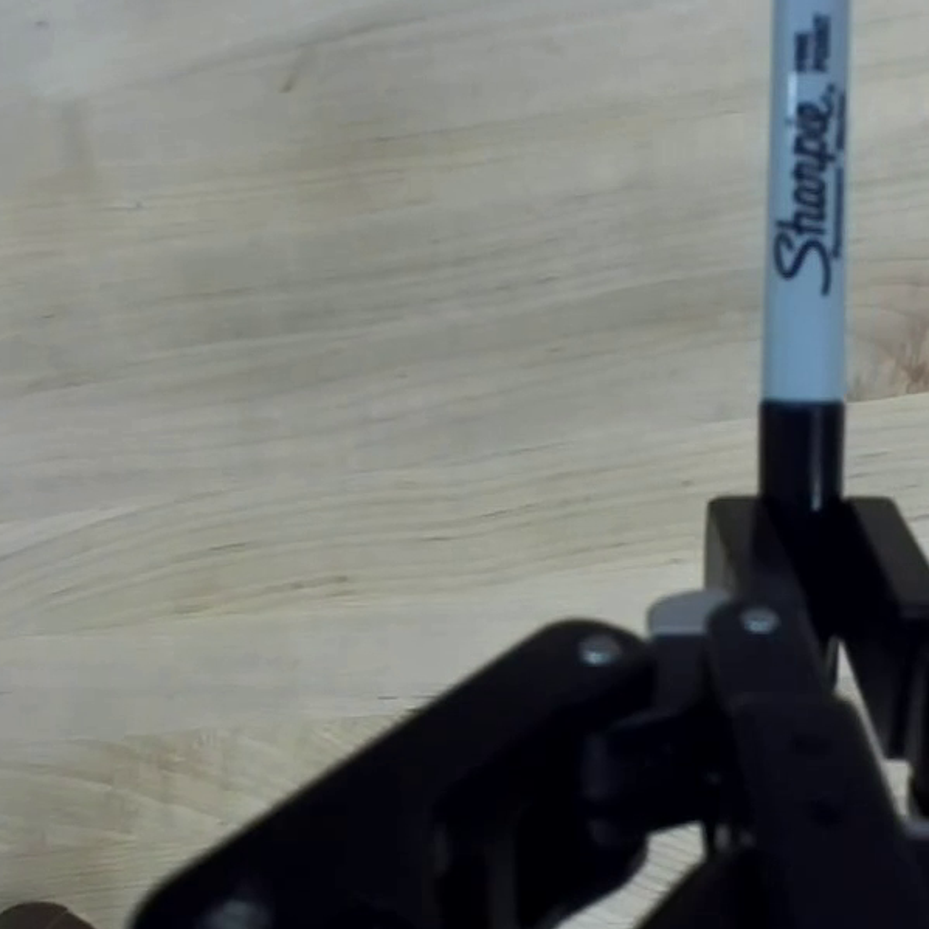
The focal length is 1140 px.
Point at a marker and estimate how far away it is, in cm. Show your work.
Location: (805, 365)
Endpoints: (768, 203), (845, 205)
Size in pixels = √((845 − 768)² + (205 − 203)²) = 77 px
Physical size ≈ 1.1 cm
Depth = focal length × physical size / size in pixels = 1140 × 1.1 / 77 = 16.3 cm
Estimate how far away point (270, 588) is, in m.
0.383
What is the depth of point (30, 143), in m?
0.355
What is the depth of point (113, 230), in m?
0.358
